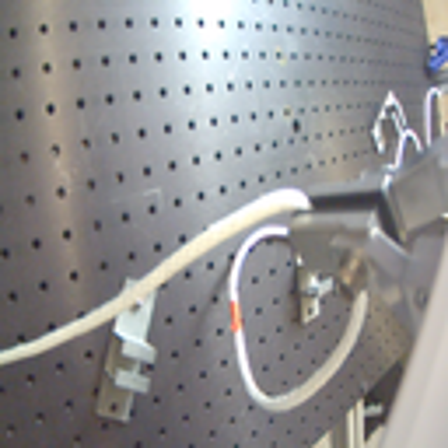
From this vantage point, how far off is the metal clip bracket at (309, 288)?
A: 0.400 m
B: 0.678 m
A
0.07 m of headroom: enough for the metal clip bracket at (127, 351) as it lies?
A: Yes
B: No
A
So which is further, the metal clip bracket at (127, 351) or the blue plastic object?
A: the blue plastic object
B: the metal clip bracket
A
